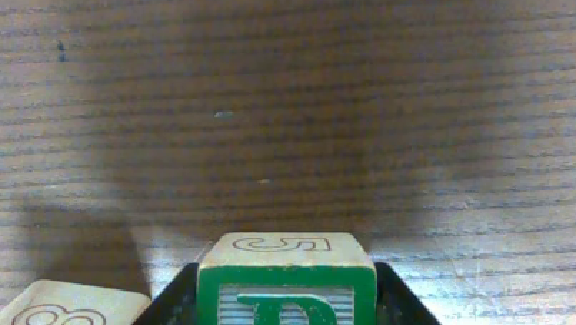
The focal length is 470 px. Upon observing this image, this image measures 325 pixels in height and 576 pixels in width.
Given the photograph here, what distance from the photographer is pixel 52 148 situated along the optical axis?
106 millimetres

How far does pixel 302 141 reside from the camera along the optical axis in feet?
0.34

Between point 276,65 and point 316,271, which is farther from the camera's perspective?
point 276,65

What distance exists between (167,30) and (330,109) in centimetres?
3.9

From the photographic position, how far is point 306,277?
0.250ft

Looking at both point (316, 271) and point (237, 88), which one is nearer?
point (316, 271)

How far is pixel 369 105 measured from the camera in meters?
0.10

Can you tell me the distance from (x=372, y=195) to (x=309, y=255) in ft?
0.09

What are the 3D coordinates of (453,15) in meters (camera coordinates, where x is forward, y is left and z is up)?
(0.094, -0.034, 0.030)

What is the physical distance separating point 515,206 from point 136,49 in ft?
0.30

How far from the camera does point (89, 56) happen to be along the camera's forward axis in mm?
100

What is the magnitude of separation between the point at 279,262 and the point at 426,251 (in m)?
0.04

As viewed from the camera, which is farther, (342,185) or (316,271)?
(342,185)

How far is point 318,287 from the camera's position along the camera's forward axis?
76 millimetres

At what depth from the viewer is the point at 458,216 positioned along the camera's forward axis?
0.346ft

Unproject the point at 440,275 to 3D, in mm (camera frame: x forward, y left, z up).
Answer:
(109, -35, -26)

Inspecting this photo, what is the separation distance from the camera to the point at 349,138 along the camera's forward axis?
0.335 feet

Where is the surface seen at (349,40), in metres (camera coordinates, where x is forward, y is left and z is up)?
(0.097, -0.013, 0.026)

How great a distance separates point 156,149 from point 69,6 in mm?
36

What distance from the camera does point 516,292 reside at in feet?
0.36

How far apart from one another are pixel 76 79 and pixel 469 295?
0.10 metres
